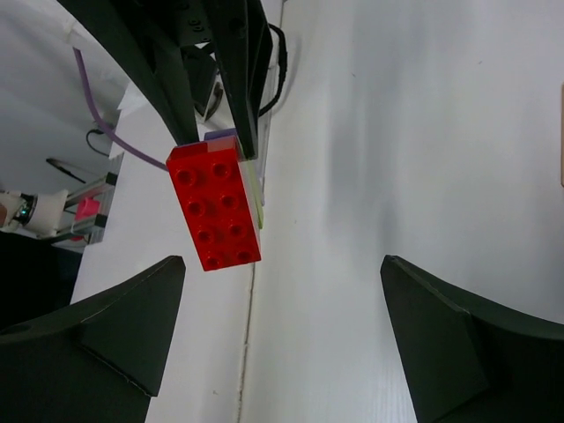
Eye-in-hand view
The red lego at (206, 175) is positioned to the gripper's left.
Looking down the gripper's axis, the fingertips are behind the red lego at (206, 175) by 37 mm.
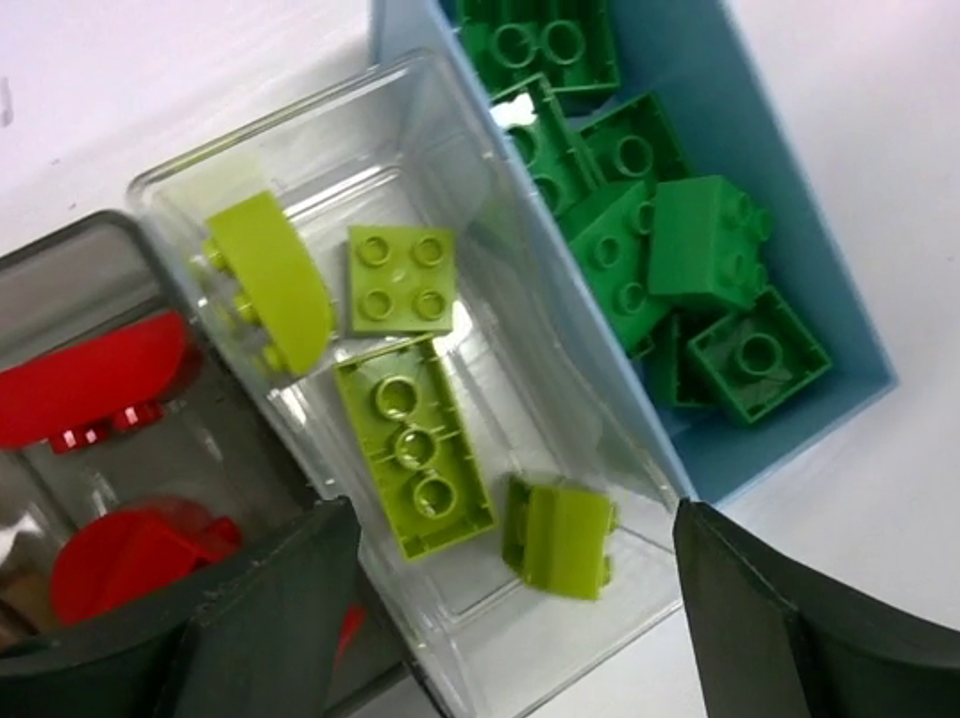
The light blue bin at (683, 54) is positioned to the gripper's right.
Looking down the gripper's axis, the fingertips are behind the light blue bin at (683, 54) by 130 mm.
